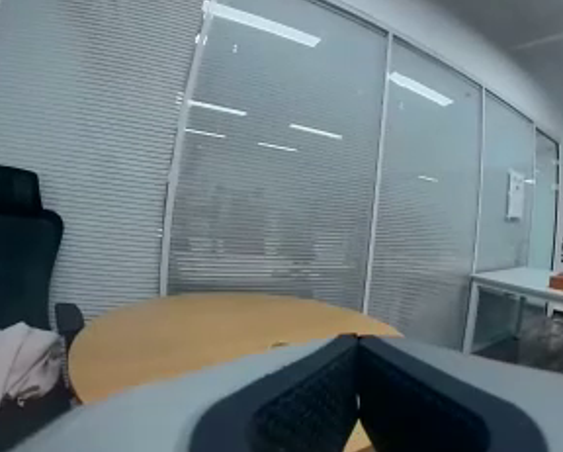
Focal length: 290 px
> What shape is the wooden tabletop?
The wooden tabletop is rounded.
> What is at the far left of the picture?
It is a black office chair.
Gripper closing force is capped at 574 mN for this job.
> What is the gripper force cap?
The gripper force is capped at 574 mN.
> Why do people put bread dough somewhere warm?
Warmth helps the yeast work so the dough rises faster.
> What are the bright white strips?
Ceiling light reflections in the glass.
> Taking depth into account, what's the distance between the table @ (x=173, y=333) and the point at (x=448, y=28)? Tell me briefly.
Somewhere around 2.75 m.
